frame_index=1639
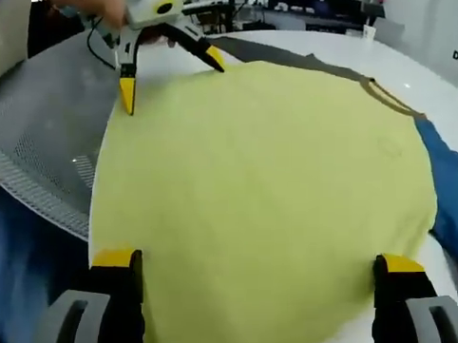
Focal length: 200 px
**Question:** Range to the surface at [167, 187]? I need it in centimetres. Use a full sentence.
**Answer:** The photo places the surface at [167, 187] at a depth of 15.9 cm.

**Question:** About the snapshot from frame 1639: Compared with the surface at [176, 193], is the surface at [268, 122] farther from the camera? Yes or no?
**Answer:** yes

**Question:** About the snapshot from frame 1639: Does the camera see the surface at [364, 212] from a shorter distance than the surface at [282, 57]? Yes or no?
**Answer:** yes

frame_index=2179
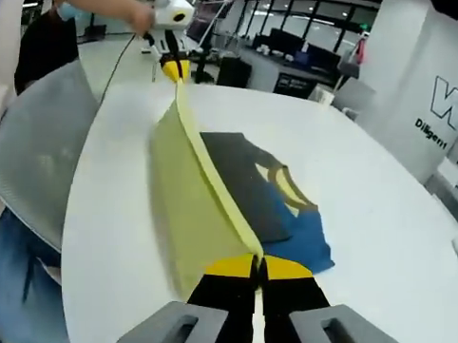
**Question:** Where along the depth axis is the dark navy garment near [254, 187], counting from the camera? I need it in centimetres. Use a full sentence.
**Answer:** The distance from the camera to the dark navy garment near [254, 187] is 37.5 cm.

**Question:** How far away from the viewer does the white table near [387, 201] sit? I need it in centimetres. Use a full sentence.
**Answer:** The distance from the camera to the white table near [387, 201] is 44.5 cm.

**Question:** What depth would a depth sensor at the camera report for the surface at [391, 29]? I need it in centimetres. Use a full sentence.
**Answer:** The z-distance from the camera to the surface at [391, 29] is 140.4 cm.

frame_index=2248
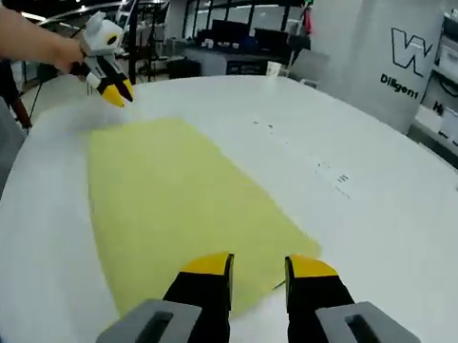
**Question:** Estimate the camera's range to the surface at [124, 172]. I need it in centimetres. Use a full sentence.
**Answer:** Along the camera's viewing axis, the surface at [124, 172] is 26.9 cm out.

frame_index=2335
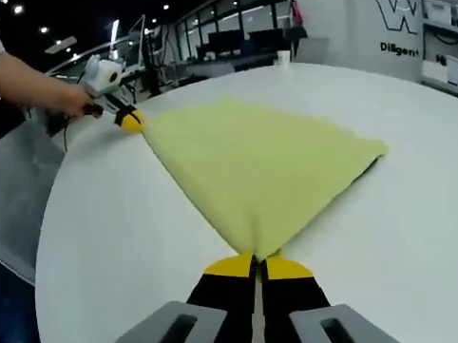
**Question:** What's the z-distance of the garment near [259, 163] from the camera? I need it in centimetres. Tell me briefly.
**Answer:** The depth of the garment near [259, 163] is 20.6 cm.

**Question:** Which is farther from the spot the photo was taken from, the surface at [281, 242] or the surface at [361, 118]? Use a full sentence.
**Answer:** For the surface at [281, 242] versus the surface at [361, 118], the deeper object is the surface at [361, 118].

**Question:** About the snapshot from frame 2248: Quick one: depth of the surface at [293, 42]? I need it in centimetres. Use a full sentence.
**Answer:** The surface at [293, 42] has a depth from the camera of 209.5 cm.

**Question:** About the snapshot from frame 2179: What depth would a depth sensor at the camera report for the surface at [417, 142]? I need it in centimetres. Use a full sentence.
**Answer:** The surface at [417, 142] lies at roughly 159.5 cm from the camera.

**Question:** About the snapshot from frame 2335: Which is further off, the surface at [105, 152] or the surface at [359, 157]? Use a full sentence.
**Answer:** Of the pair the surface at [105, 152] and the surface at [359, 157], the one farther out is the surface at [105, 152].

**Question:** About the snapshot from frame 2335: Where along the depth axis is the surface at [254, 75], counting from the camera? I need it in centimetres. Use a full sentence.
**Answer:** The camera sees the surface at [254, 75] at a depth of 72.5 cm.

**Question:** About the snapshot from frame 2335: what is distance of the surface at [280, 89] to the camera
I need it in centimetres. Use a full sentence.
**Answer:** In camera coordinates, the surface at [280, 89] has a depth of 47.8 cm.

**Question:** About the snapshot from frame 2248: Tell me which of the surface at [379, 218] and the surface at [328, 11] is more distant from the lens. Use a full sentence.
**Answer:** As for the surface at [379, 218] and the surface at [328, 11], the farther away is the surface at [328, 11].

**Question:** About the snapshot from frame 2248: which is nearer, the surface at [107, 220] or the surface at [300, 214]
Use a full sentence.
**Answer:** The surface at [107, 220] and the surface at [300, 214] differ in depth, and the closer of them is the surface at [107, 220].

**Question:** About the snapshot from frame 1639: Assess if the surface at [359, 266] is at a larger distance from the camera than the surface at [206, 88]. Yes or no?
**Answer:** no

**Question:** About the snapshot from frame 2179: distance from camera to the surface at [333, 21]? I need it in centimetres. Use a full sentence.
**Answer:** The camera sees the surface at [333, 21] at a depth of 282.5 cm.

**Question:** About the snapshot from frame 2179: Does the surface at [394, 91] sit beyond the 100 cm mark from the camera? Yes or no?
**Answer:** yes

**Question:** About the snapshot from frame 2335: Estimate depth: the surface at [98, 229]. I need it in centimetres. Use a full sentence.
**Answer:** Looking through the camera, the surface at [98, 229] is about 17.1 cm away.

